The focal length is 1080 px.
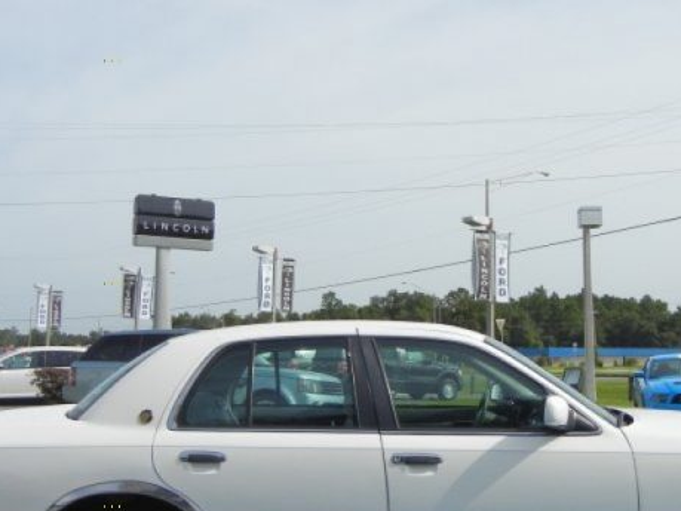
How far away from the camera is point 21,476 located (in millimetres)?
5233

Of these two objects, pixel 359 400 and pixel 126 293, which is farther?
pixel 126 293

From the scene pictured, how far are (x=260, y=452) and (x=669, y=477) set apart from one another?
2.01 m

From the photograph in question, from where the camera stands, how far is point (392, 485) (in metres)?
5.22

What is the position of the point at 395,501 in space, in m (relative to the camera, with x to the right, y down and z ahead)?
(0.27, 1.17, 5.21)

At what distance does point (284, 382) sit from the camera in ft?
18.2

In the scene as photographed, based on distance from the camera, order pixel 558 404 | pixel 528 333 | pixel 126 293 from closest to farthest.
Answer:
pixel 558 404, pixel 126 293, pixel 528 333

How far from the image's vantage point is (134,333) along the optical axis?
21.5 metres

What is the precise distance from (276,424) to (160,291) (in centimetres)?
2483

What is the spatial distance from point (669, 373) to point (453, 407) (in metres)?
13.6

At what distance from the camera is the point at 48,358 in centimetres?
2767

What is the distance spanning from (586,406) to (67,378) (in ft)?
70.1

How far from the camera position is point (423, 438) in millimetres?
5327

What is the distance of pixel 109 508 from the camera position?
17.3 ft

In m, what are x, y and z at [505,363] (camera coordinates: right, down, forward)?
(0.86, 0.56, 5.59)

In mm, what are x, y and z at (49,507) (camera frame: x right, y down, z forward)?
(-1360, 1177, 5204)

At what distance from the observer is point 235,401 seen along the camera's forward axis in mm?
5470

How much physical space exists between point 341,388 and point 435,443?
1.83 ft

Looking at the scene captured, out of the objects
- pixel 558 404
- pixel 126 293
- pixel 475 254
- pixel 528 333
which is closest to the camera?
pixel 558 404

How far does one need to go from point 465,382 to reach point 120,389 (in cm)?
176

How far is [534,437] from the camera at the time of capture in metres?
5.32

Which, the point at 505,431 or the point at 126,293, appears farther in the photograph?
the point at 126,293

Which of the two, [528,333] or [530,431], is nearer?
[530,431]
